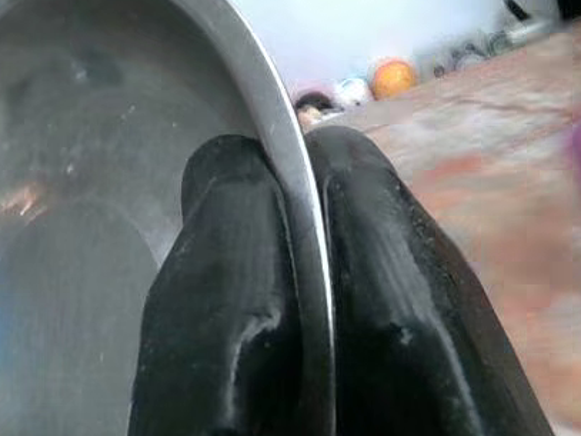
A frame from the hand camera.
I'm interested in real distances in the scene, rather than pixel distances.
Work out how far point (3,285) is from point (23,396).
roughly 0.037 meters
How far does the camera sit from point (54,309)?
roughly 0.156 meters
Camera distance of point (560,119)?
roughly 0.534 meters
